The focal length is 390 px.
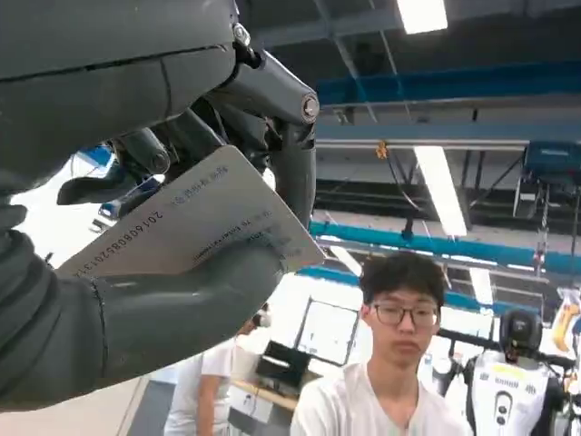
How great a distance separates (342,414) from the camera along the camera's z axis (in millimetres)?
757

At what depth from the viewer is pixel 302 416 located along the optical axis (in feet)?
2.49

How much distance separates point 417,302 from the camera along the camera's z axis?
76.4cm

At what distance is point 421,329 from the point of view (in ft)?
2.52

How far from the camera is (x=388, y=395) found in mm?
798

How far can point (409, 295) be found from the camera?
76.5 centimetres

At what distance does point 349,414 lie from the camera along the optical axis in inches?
30.05

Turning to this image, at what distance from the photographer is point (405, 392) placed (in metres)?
0.80
